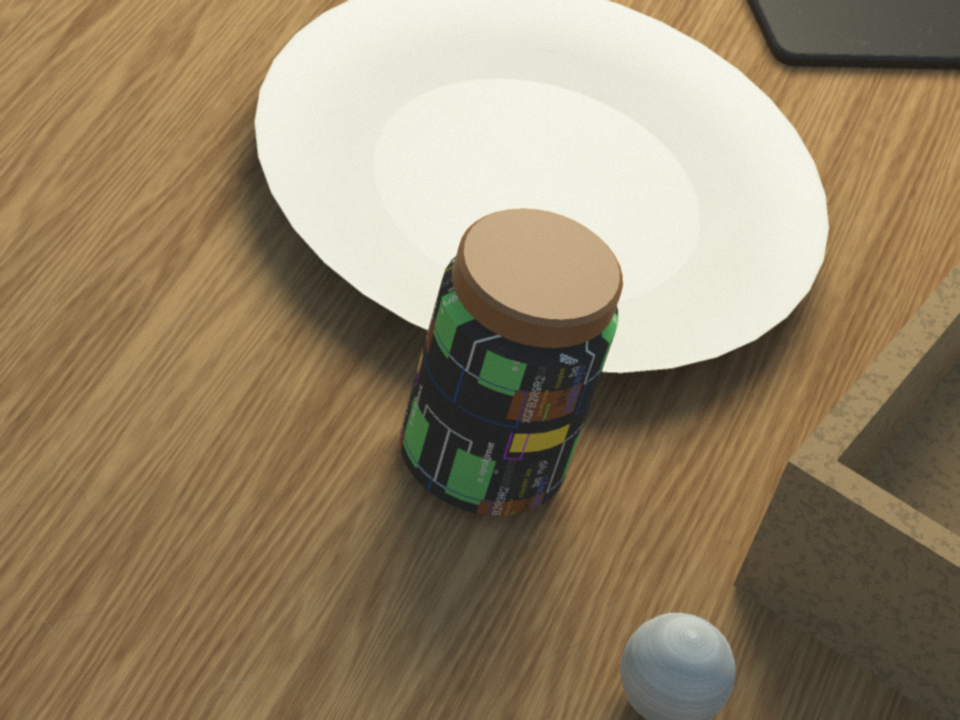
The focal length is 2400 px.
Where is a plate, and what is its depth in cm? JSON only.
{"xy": [552, 133], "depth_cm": 112.6}
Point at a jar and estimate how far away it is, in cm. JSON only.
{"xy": [511, 361], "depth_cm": 88.8}
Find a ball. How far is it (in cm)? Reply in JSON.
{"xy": [677, 668], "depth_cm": 87.1}
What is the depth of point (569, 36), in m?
1.17
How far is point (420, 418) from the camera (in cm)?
93.7
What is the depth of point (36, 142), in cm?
105.4
